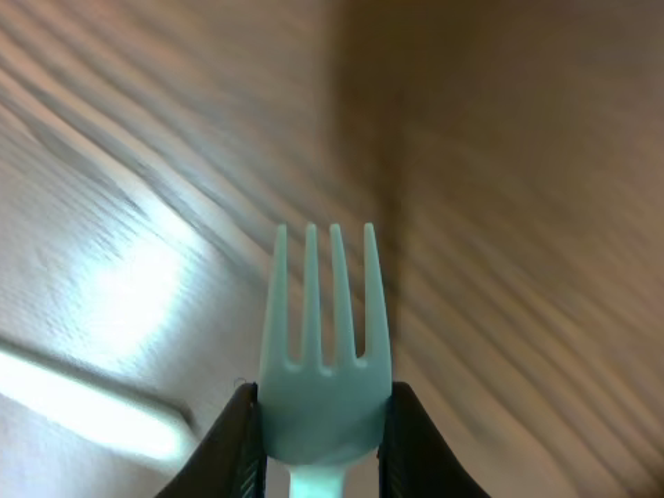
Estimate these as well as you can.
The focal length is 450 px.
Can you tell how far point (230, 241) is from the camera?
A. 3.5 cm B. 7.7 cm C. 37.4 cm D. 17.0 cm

D

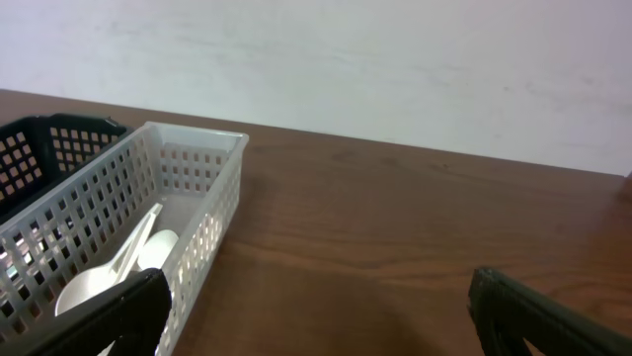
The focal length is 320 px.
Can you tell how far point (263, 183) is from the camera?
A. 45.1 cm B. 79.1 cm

A

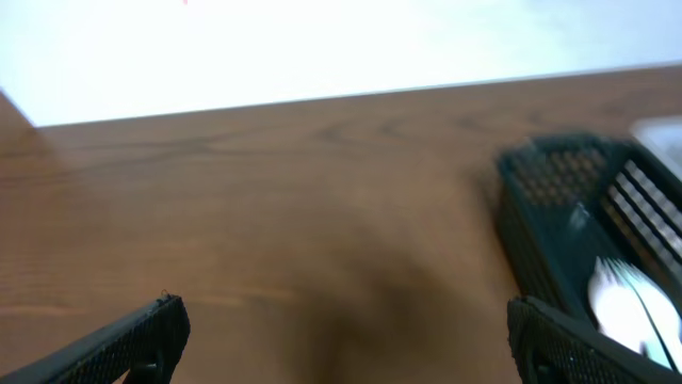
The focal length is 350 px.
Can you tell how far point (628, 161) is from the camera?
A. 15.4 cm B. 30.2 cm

B

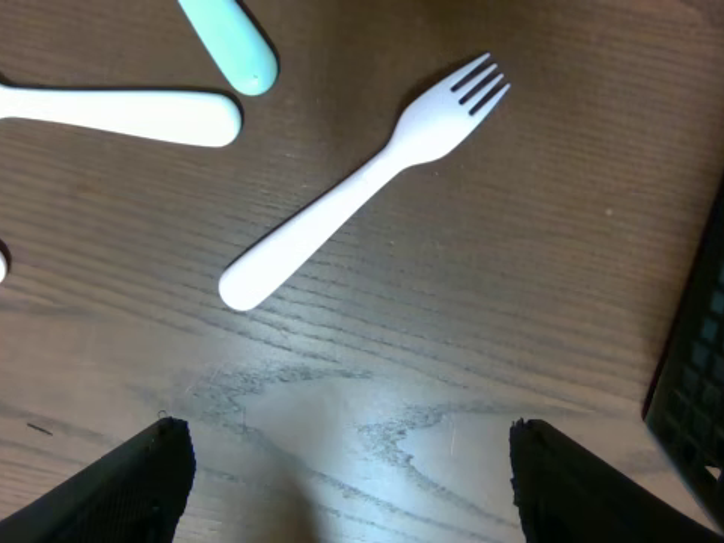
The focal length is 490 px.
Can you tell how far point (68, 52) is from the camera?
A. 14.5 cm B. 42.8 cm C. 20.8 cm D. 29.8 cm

C

